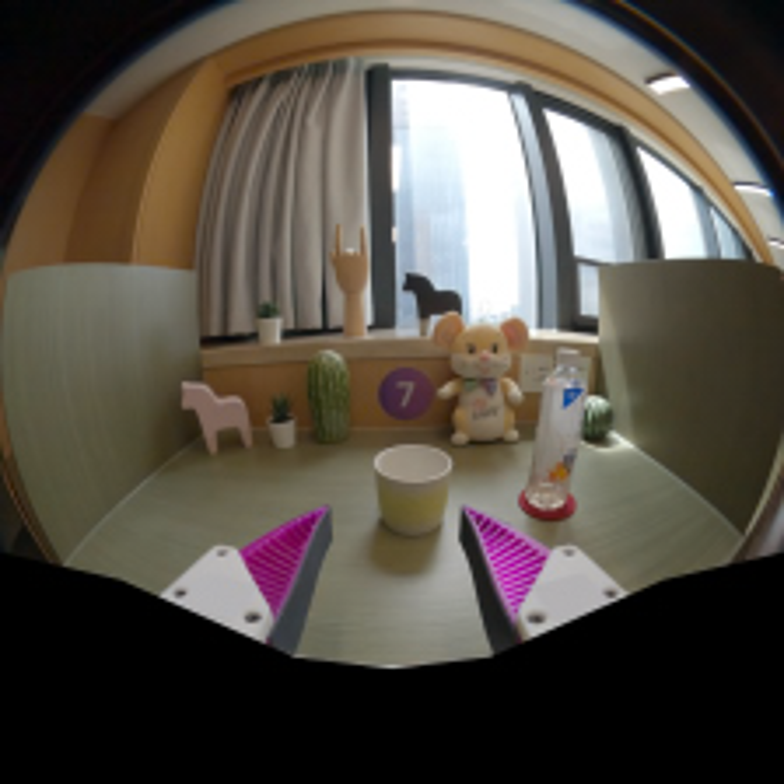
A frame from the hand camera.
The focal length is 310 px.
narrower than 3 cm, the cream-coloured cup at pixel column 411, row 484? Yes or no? no
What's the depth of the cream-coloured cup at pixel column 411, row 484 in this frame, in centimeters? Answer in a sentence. Looking through the camera, the cream-coloured cup at pixel column 411, row 484 is about 31.8 cm away.
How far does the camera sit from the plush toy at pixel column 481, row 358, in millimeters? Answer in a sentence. The range from the camera to the plush toy at pixel column 481, row 358 is 544 mm.
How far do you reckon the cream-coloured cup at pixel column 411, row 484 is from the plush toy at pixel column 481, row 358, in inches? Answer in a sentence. The cream-coloured cup at pixel column 411, row 484 and the plush toy at pixel column 481, row 358 are 12.2 in apart.
